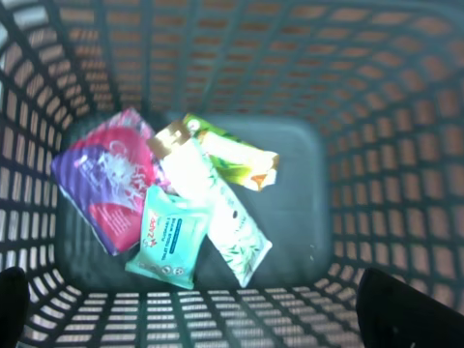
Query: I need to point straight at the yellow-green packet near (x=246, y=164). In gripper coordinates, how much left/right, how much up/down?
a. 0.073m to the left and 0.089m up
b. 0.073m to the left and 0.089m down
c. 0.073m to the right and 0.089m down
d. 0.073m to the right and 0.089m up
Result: c.
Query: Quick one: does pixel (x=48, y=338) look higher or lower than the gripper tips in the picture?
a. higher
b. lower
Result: b.
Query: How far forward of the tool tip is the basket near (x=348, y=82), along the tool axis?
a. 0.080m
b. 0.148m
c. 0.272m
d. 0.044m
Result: c.
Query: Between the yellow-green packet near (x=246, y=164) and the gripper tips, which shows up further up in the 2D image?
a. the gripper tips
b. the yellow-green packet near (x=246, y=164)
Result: b.
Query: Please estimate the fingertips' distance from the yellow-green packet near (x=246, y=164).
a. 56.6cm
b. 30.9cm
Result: b.
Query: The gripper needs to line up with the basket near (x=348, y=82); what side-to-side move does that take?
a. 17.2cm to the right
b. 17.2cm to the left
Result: a.
